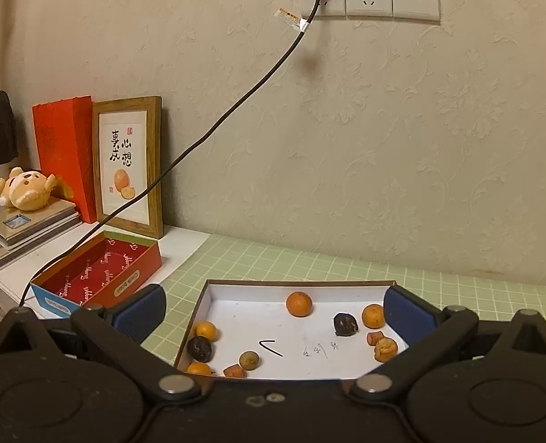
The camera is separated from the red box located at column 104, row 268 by 68.5 cm.
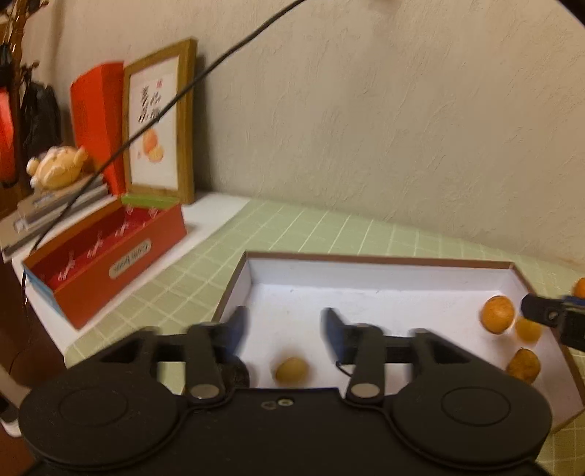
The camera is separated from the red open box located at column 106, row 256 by 27.6 cm.
